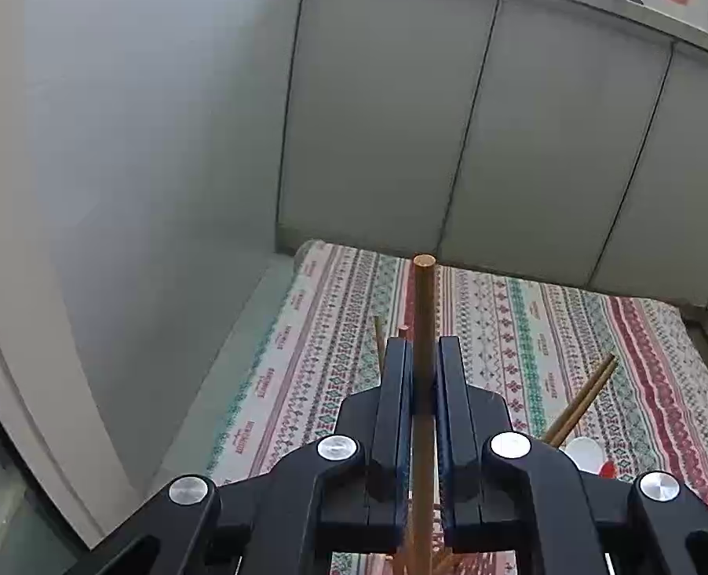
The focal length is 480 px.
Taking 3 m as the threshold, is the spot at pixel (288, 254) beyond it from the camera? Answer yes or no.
no

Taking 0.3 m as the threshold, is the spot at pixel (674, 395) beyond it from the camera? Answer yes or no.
yes

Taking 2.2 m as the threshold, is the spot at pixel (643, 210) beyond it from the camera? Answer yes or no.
no

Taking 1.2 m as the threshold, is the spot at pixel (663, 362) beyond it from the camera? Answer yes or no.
no

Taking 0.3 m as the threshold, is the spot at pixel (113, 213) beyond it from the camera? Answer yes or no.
yes

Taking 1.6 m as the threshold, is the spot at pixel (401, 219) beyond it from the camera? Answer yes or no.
no

